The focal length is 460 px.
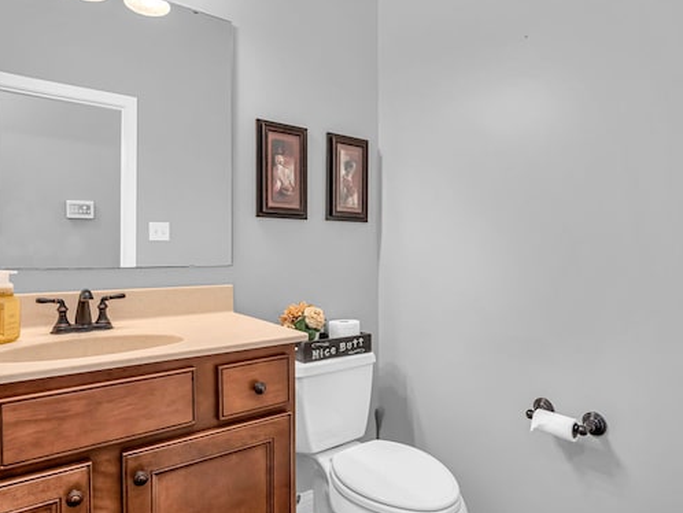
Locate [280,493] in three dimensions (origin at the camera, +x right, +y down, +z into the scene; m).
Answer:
(-0.16, 0.64, 1.22)

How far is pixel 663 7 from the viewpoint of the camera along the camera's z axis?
1.26 meters

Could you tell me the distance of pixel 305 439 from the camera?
161 cm

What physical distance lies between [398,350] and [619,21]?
4.77ft

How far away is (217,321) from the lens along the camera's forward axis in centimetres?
149

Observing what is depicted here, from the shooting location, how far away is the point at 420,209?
198 cm

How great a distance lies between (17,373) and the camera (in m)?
0.85

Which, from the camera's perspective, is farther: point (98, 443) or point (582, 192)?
point (582, 192)

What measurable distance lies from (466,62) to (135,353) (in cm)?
156

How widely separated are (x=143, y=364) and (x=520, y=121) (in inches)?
55.5

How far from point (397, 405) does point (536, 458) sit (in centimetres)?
70

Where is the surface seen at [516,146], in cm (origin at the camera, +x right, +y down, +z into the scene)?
(62, -39, 161)

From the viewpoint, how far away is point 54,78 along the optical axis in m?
1.42

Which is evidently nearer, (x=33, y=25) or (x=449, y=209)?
(x=33, y=25)

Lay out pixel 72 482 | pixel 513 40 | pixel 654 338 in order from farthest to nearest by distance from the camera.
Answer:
pixel 513 40
pixel 654 338
pixel 72 482

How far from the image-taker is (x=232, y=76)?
175cm

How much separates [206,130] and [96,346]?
0.84m

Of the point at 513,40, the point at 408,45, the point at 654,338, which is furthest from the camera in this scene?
the point at 408,45

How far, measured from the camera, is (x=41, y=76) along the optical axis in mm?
1396

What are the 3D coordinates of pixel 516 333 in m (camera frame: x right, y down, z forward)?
(0.62, 0.28, 1.61)

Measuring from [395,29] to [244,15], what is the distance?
707 mm

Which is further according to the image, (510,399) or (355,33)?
(355,33)

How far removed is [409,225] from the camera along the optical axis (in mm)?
2034
